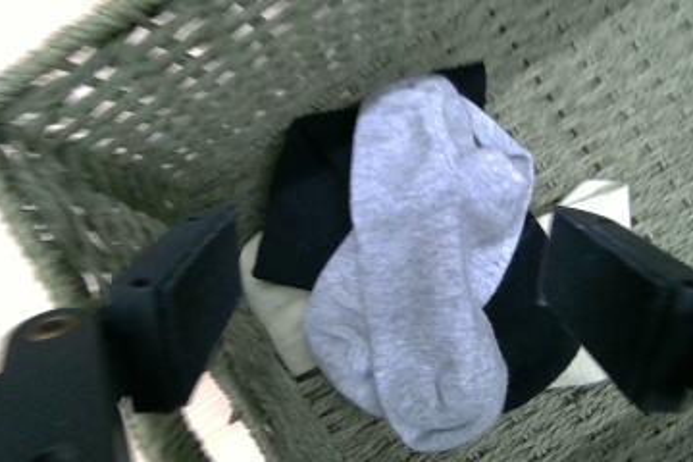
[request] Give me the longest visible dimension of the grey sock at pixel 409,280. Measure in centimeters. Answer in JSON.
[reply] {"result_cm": 14.1}
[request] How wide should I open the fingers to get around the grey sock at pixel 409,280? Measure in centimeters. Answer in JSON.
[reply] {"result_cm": 7.1}
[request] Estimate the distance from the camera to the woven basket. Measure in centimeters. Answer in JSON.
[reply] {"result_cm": 14.8}
